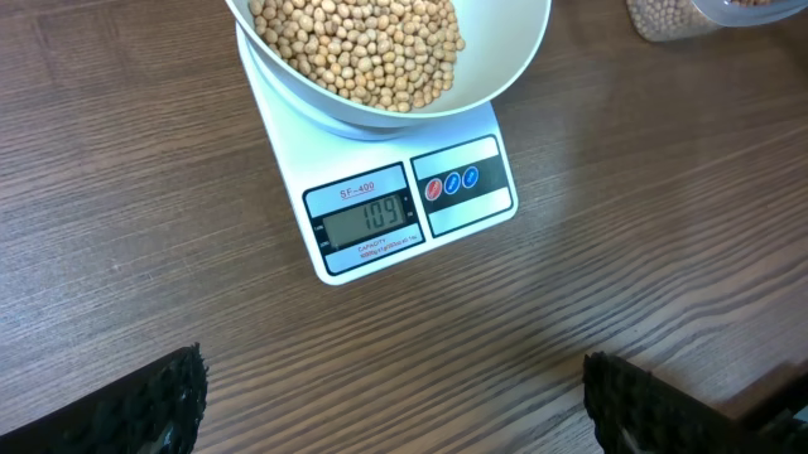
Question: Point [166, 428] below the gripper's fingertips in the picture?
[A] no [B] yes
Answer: B

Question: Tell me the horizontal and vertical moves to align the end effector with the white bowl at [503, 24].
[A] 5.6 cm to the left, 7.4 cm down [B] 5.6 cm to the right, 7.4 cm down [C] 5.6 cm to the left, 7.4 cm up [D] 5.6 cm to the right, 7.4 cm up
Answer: D

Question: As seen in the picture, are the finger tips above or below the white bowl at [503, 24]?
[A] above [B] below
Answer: B

